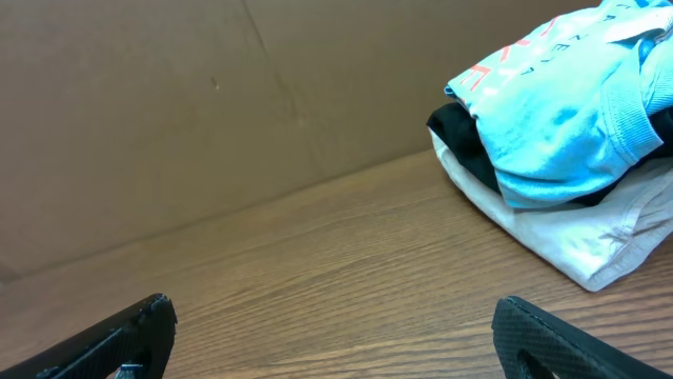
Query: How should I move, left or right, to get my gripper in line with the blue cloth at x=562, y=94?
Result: Right
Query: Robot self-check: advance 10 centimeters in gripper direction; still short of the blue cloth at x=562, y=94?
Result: Yes
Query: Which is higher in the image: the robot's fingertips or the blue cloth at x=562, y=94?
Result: The blue cloth at x=562, y=94
